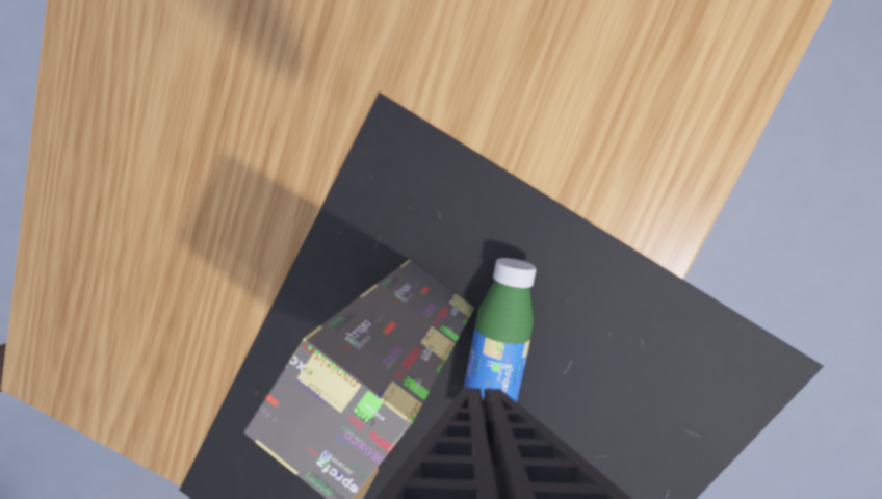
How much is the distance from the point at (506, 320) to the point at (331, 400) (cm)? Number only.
16
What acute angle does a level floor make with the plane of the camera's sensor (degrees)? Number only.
18
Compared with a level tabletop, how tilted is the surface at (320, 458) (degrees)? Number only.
0
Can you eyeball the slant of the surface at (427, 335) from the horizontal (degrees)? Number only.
90
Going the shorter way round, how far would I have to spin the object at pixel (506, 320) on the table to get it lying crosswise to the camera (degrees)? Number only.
81
